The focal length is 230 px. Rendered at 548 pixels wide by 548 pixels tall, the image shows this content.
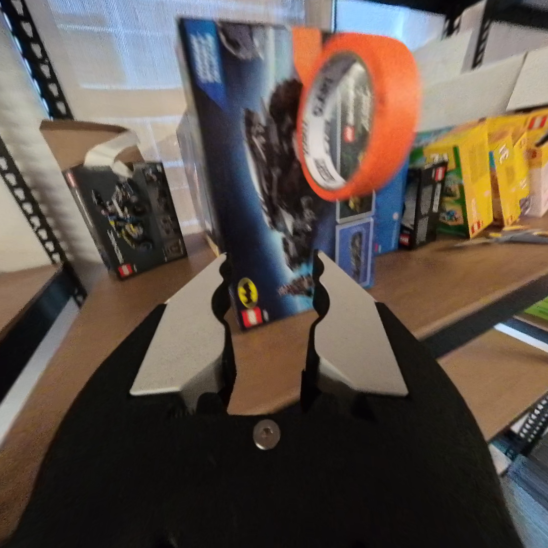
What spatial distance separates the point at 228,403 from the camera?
0.184m

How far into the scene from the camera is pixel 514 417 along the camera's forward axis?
62.3 cm

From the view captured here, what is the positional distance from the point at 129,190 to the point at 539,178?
768 millimetres

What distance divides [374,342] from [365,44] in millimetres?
153

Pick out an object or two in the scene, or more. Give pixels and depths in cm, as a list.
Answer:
- wooden shelf [444,284]: 30.9 cm
- orange tape roll [385,118]: 12.3 cm
- tall dark blue toy box [261,183]: 20.4 cm
- small dark box [127,219]: 40.5 cm
- black perforated rack post [35,74]: 44.4 cm

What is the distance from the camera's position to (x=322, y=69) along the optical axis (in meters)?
0.159

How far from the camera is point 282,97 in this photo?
0.187m

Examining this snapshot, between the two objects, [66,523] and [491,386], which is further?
[491,386]

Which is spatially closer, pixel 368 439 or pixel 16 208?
pixel 368 439

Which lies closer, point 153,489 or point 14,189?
point 153,489

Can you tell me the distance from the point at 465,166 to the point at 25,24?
81.3 centimetres

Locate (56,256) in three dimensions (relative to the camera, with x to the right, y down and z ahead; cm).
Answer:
(-53.0, -4.2, 56.0)

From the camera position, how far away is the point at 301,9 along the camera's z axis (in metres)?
0.610

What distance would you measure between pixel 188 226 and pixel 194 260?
0.240 metres

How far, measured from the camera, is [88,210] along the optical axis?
36.6cm

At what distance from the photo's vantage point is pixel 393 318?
85 millimetres

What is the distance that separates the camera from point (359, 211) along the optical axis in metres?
0.260

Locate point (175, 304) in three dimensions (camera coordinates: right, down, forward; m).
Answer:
(-0.039, 0.012, 0.092)
